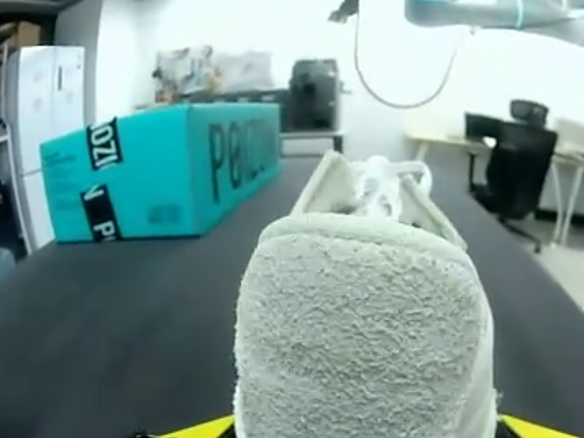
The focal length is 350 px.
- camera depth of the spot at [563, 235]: 2.3 m
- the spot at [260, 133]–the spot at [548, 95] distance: 3.2 m
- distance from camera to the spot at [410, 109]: 2.8 m
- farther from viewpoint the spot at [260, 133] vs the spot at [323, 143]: The spot at [323, 143]
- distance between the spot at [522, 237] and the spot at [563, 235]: 0.5 m
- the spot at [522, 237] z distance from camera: 2.3 m
